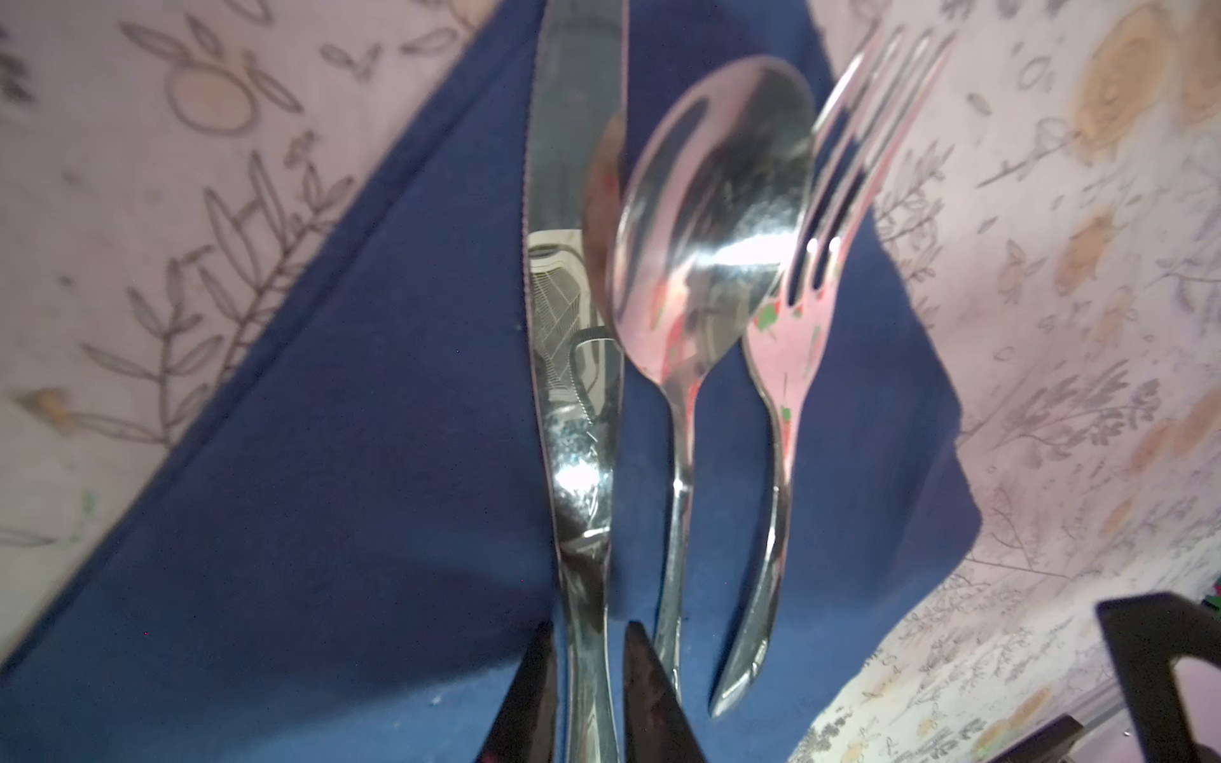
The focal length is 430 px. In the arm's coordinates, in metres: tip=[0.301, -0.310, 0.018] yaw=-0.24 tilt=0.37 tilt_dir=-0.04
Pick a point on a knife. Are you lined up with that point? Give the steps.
Knife: pixel (574, 369)
Spot straight below the gripper: (587, 642)
Gap right in the picture ~ -0.001 m
Gap up in the picture ~ 0.060 m
Picture right, in the arm's axes = (cos(yaw), sin(yaw)) = (cos(-0.24), sin(-0.24)) = (0.971, -0.238)
Picture up, in the arm's axes = (-sin(yaw), cos(yaw)) = (0.238, 0.971)
Move = gap right * picture right + gap up * picture up = -0.001 * (0.971, -0.238) + 0.060 * (0.238, 0.971) = (0.013, 0.058) m
Target = tip + move = (0.301, -0.310) + (0.013, 0.058) = (0.314, -0.252) m
Distance to move = sqrt(0.013**2 + 0.058**2) = 0.059 m
Lined up (within 0.02 m)? 0.059 >= 0.02, so no
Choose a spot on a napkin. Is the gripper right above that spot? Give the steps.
Napkin: pixel (331, 463)
Spot straight below the gripper: (587, 642)
Gap right in the picture ~ -0.040 m
Gap up in the picture ~ 0.050 m
Picture right, in the arm's axes = (cos(yaw), sin(yaw)) = (cos(-0.24), sin(-0.24)) = (0.971, -0.238)
Picture up, in the arm's axes = (-sin(yaw), cos(yaw)) = (0.238, 0.971)
Move = gap right * picture right + gap up * picture up = -0.040 * (0.971, -0.238) + 0.050 * (0.238, 0.971) = (-0.027, 0.058) m
Target = tip + move = (0.301, -0.310) + (-0.027, 0.058) = (0.274, -0.252) m
Distance to move = sqrt((-0.027)**2 + 0.058**2) = 0.064 m
Lined up (within 0.02 m)? 0.064 >= 0.02, so no
